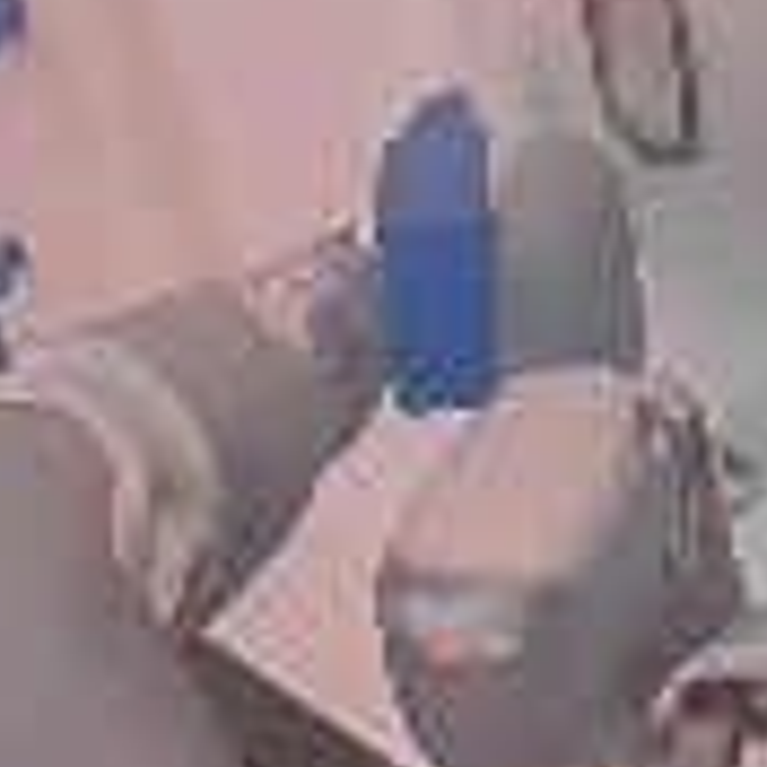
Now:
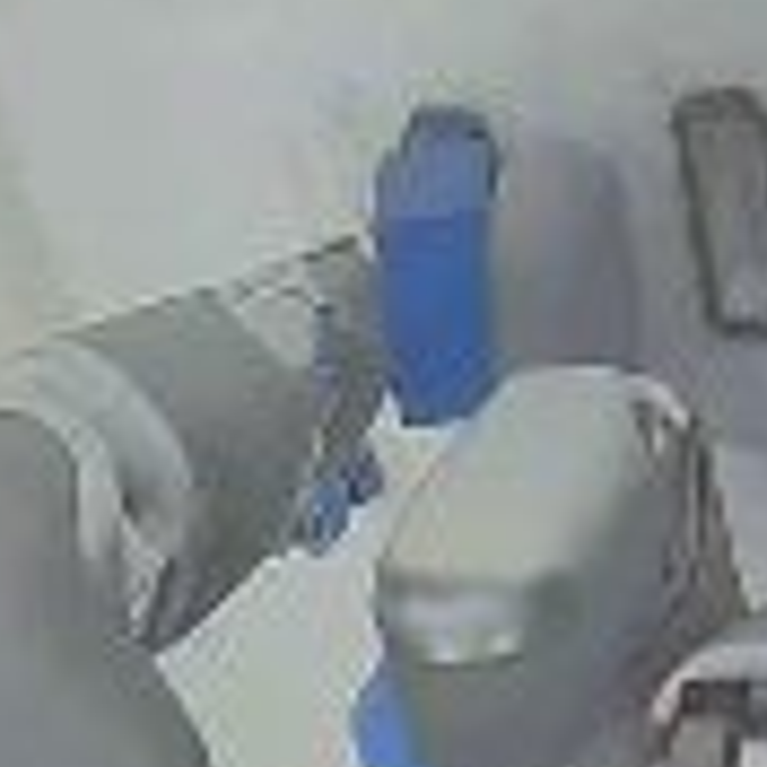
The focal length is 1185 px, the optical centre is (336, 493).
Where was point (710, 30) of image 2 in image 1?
out of view
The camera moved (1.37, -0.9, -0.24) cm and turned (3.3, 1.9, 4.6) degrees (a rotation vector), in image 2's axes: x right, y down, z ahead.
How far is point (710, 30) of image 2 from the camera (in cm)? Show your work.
Same point in image 1: out of view, so can't triangulate
Depth ≈ 10.7 cm
